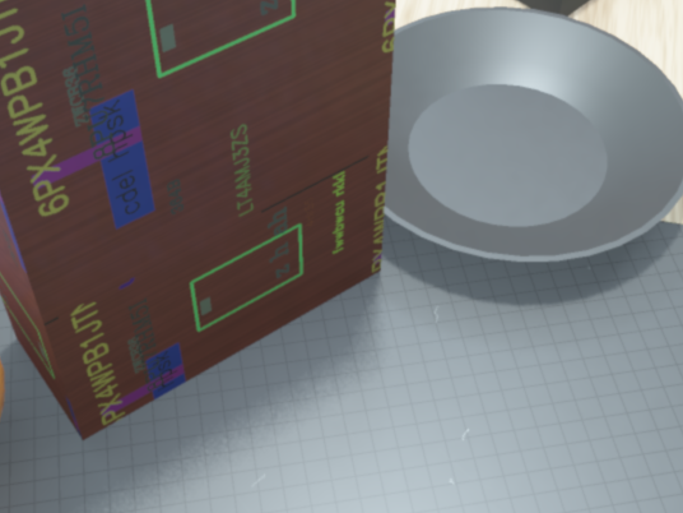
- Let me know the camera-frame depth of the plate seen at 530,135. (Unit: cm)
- It's about 54.7 cm away.
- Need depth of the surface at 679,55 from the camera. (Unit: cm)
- Estimated at 59.1 cm.
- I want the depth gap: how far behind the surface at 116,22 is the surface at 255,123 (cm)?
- Around 6.5 cm, I think.
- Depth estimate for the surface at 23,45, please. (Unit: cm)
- About 30.0 cm.
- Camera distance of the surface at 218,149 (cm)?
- Its depth is about 37.7 cm.
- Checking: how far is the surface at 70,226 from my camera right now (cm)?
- It's roughly 35.8 cm from the lens.
